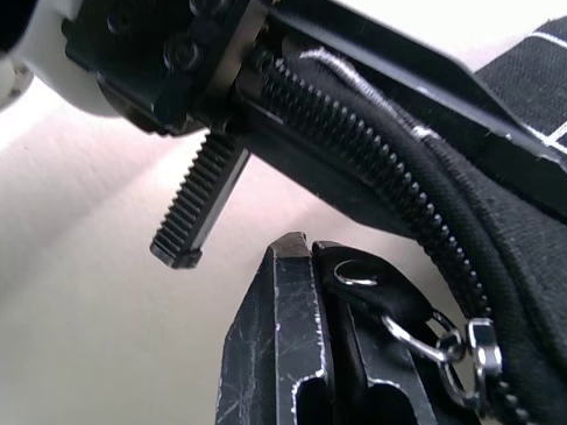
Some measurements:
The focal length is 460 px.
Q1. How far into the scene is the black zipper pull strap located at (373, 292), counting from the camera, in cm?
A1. Estimated at 7.0cm.

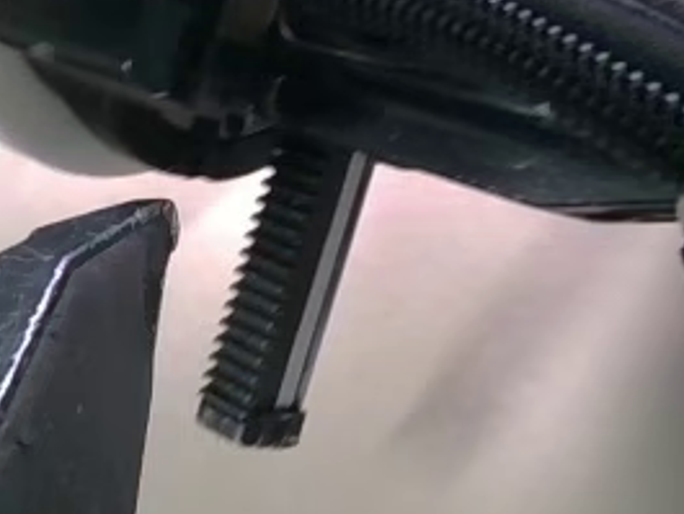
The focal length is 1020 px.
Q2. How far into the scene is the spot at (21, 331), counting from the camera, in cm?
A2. Estimated at 7.2cm.

